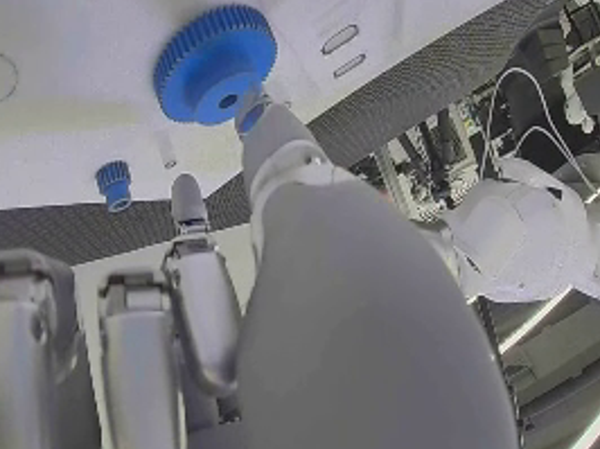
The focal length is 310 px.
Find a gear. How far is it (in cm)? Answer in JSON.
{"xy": [217, 66], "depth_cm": 12.5}
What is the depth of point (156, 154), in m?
0.194
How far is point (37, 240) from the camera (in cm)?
20.0
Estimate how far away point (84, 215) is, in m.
0.214
